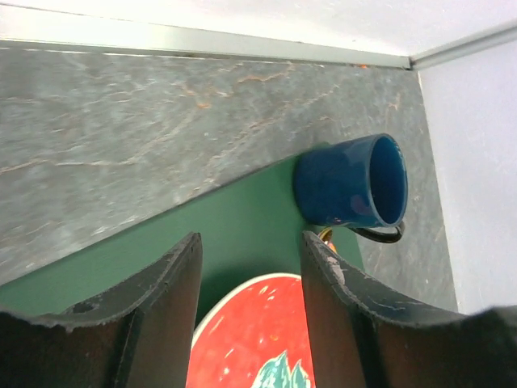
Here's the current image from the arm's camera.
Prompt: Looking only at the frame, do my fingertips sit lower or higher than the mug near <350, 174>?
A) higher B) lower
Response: B) lower

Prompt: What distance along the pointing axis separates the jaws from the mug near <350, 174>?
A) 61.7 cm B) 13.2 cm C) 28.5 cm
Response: B) 13.2 cm

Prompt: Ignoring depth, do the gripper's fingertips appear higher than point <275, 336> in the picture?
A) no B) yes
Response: B) yes

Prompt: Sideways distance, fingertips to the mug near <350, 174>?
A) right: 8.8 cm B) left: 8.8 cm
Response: A) right: 8.8 cm

